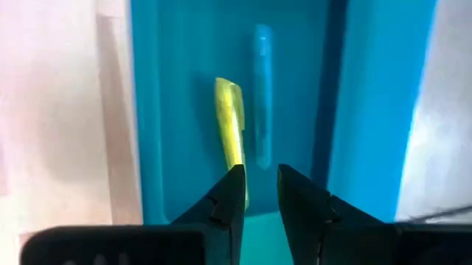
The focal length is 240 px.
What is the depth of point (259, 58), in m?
0.154
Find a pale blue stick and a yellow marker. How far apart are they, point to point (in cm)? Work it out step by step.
Pale blue stick: pixel (262, 96), depth ≈ 16.0 cm
Yellow marker: pixel (230, 121), depth ≈ 14.4 cm
Difference across the image ≈ 2.7 cm
Depth difference = 16.0 − 14.4 = 1.6 cm
Total distance = √(difference across the image² + depth difference²) = √(2.7² + 1.6²) = 3.1 cm
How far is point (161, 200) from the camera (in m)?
0.149
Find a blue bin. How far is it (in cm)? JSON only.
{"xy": [185, 88], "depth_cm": 14.1}
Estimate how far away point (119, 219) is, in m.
0.145
